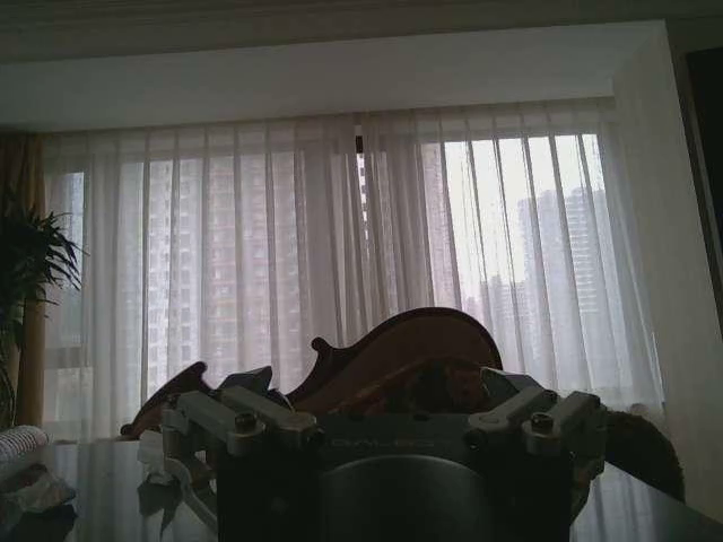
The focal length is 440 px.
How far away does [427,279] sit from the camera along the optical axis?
266.3 centimetres

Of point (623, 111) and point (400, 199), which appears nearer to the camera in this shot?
point (623, 111)

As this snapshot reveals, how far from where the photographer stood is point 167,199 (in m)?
2.723

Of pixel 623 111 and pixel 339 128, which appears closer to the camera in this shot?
pixel 623 111

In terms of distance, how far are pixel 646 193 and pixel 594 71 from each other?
2.371 ft

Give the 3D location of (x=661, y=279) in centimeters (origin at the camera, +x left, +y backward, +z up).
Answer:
(-140.5, -202.4, -2.5)

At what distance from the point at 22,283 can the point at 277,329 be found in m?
1.260

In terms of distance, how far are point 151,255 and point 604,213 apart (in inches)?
109.27

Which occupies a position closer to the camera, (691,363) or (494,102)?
(691,363)

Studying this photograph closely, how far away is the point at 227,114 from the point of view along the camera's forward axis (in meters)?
2.561

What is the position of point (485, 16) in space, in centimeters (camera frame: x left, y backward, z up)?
(-55.4, -189.8, 111.7)

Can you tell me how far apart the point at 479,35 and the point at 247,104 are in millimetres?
1269

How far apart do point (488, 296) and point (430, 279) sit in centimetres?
35.6

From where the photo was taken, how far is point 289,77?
218.9 centimetres

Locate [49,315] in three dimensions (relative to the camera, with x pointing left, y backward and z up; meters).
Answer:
(1.862, -2.647, -0.252)

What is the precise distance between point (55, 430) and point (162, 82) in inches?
80.07

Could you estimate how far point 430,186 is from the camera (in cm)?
275.1

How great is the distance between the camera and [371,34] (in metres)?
1.899

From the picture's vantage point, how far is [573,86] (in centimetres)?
244.5

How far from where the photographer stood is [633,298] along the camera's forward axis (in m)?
2.591

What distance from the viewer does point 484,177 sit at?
2746 mm
